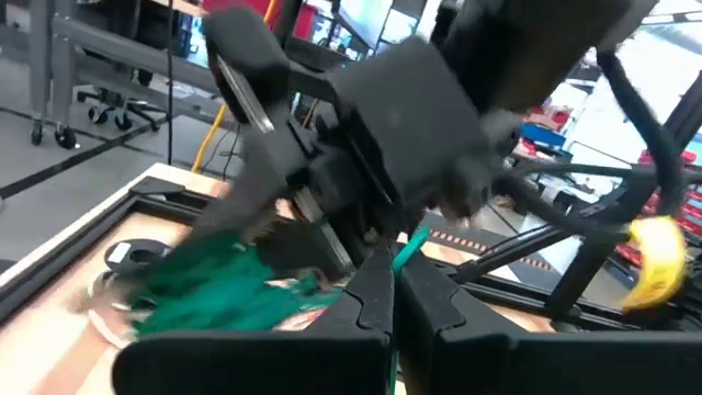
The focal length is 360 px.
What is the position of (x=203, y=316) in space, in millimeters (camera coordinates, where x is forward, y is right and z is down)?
(135, -58, 44)

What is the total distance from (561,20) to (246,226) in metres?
0.139

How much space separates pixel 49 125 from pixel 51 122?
1.09 inches

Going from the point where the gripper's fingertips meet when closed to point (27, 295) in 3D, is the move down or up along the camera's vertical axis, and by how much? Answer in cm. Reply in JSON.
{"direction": "down", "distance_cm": 6.5}

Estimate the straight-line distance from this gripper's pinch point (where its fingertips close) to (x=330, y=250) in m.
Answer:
0.037

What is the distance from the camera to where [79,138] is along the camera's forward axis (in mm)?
2214

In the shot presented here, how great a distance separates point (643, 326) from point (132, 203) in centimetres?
92.8

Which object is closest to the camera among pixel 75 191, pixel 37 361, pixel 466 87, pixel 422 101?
pixel 422 101

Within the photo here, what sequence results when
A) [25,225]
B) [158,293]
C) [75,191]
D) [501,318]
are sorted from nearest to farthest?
[501,318], [158,293], [25,225], [75,191]

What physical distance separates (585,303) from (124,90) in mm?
2455

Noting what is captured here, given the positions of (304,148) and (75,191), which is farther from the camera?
(75,191)

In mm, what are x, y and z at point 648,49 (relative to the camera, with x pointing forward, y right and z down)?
(3696, 3103, -1588)

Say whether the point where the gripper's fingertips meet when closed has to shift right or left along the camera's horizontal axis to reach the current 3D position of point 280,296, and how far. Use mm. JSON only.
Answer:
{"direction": "left", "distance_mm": 40}

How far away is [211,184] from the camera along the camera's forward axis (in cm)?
63.9

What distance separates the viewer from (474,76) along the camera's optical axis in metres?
0.152

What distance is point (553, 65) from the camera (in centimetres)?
13.7

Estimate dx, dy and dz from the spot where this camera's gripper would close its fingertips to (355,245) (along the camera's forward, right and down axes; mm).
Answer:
(42, -9, 0)

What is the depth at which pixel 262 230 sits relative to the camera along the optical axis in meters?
0.147

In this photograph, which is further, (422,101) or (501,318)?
(422,101)

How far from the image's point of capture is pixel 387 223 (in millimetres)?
150

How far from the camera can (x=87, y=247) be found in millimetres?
393

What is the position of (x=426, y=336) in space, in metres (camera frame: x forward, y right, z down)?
(0.065, 0.013, 0.025)

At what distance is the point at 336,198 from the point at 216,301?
62 mm

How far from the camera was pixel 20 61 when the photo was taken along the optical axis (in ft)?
9.689

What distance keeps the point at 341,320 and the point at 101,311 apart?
373 millimetres

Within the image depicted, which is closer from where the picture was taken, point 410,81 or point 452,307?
point 452,307

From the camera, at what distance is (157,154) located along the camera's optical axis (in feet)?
7.859
